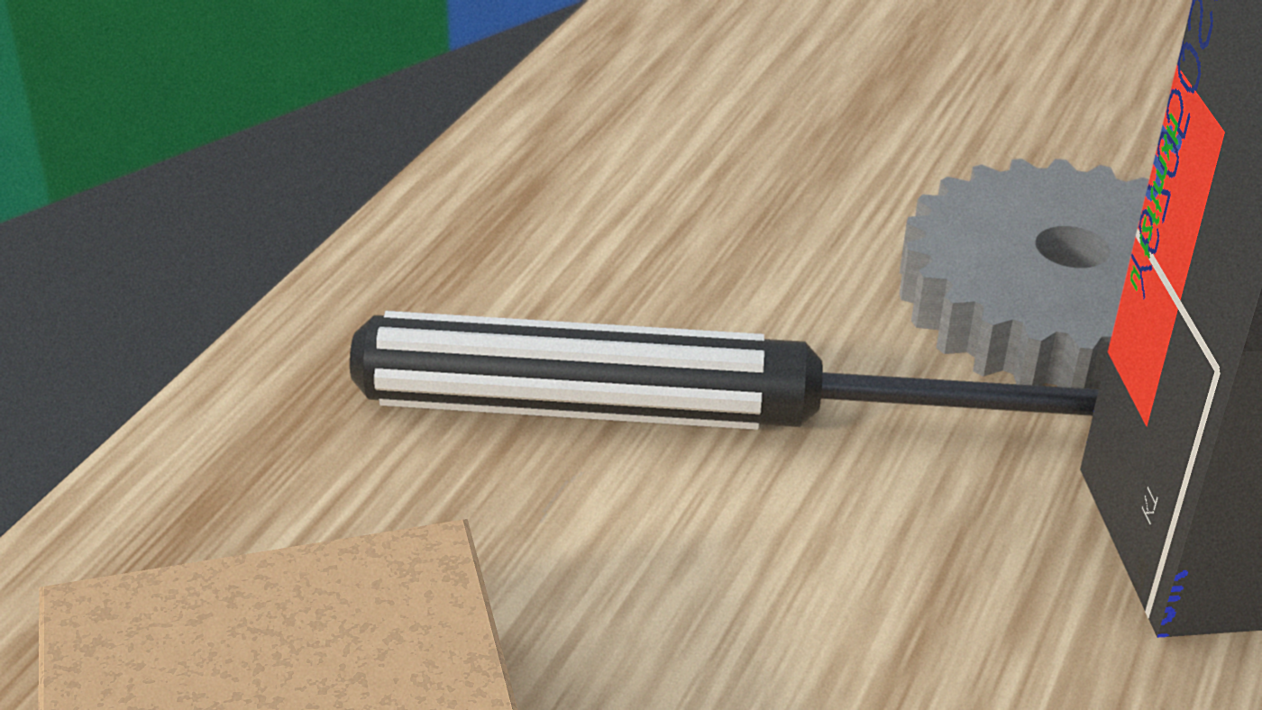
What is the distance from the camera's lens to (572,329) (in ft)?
0.973

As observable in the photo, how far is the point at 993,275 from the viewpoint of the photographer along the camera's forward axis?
31.7cm

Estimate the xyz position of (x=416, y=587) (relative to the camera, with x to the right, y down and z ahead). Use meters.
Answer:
(-0.029, 0.031, 0.236)

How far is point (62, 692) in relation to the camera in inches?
8.70

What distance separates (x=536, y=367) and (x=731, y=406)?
0.107ft

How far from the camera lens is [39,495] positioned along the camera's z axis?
0.284m

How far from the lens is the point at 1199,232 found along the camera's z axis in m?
0.241

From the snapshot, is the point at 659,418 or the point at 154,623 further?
the point at 659,418

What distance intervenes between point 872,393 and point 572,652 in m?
0.071

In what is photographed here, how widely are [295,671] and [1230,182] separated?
13.6cm

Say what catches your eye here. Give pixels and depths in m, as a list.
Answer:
- screwdriver [640,374]: 0.291 m

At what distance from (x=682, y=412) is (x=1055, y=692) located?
76 mm

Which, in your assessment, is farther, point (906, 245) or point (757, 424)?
point (906, 245)

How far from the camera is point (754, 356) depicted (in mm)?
291

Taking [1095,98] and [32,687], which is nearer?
[32,687]

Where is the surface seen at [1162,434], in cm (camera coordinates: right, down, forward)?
(7.7, 1.2, 25.7)

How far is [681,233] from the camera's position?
13.60 inches

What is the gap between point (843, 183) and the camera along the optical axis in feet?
1.184
